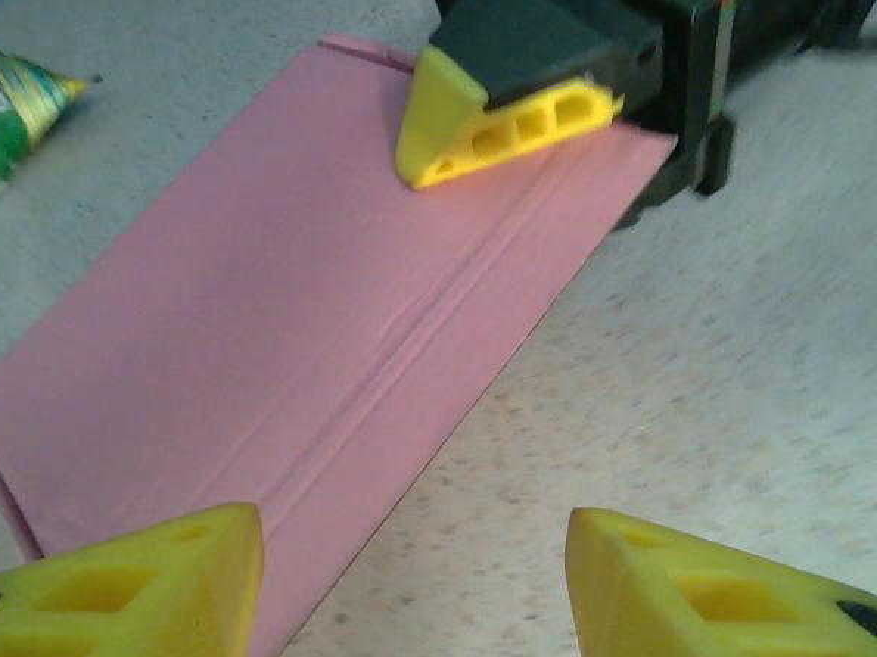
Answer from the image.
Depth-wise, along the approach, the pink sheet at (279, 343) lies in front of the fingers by 7.3 cm.
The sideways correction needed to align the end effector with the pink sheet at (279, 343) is 3.8 cm to the left.
